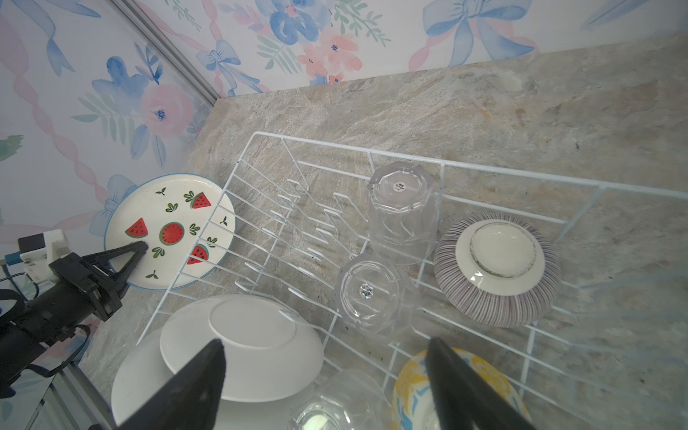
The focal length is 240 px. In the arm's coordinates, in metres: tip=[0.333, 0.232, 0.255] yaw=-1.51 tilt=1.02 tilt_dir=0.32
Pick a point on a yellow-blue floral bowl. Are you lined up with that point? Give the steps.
Yellow-blue floral bowl: pixel (414, 415)
Spot straight below the gripper: (400, 354)
Error right in the picture ≈ 0.013 m
Error up in the picture ≈ -0.043 m
Picture right, in the arm's axes = (cos(yaw), sin(yaw)) = (cos(-1.51), sin(-1.51)) = (0.061, -0.998)
Picture up, in the arm's axes = (-sin(yaw), cos(yaw)) = (0.998, 0.061)
Move = error right * picture right + error up * picture up = 0.013 * (0.061, -0.998) + (-0.043) * (0.998, 0.061) = (-0.042, -0.016) m
Goal = tip + move = (0.333, 0.232) + (-0.042, -0.016) = (0.291, 0.216) m
Length of the move = sqrt((-0.042)^2 + (-0.016)^2) = 0.045 m
Lined up (within 0.02 m)? 0.045 >= 0.02, so no
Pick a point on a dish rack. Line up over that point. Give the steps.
Dish rack: pixel (593, 364)
Spot straight below the gripper: (400, 354)
Error right in the picture ≈ 0.173 m
Error up in the picture ≈ -0.011 m
Picture right, in the arm's axes = (cos(yaw), sin(yaw)) = (cos(-1.51), sin(-1.51)) = (0.061, -0.998)
Picture up, in the arm's axes = (-sin(yaw), cos(yaw)) = (0.998, 0.061)
Move = error right * picture right + error up * picture up = 0.173 * (0.061, -0.998) + (-0.011) * (0.998, 0.061) = (0.000, -0.173) m
Goal = tip + move = (0.333, 0.232) + (0.000, -0.173) = (0.333, 0.059) m
Length of the move = sqrt(0.000^2 + (-0.173)^2) = 0.173 m
Lined up before moving (within 0.02 m)? 0.173 >= 0.02, so no
